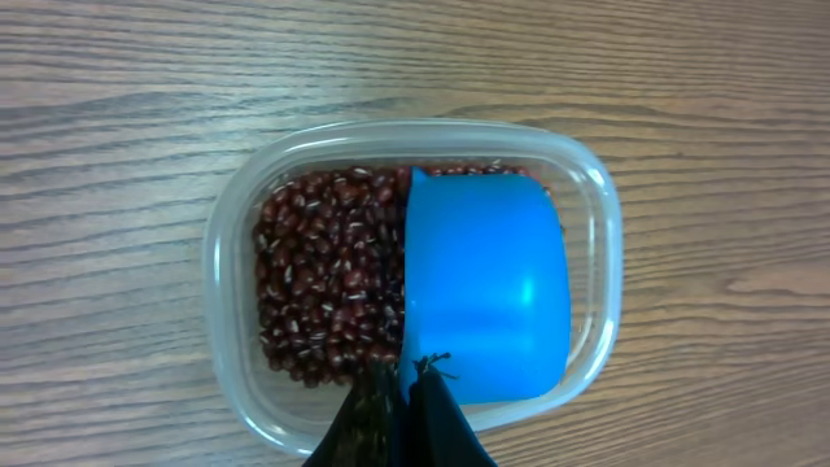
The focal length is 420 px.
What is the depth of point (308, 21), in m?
0.20
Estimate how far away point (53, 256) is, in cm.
17.7
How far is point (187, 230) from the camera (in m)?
0.19
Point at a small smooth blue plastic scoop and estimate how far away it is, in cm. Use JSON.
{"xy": [486, 286], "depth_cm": 11.5}
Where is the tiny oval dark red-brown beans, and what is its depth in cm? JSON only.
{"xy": [324, 280], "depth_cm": 16.2}
